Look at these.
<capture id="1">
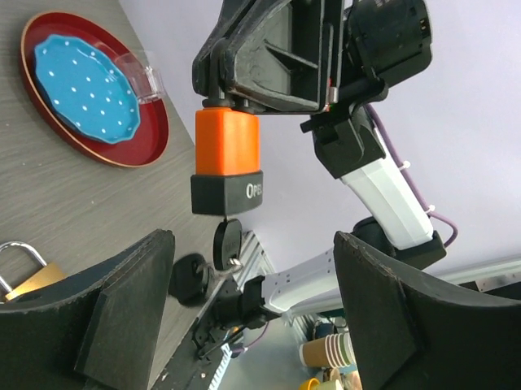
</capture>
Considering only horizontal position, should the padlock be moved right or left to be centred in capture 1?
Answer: Right
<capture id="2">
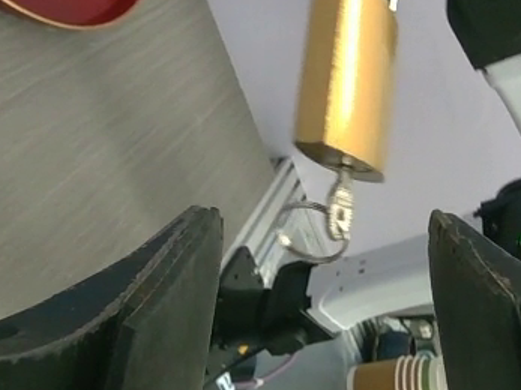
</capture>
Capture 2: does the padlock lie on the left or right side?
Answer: Right
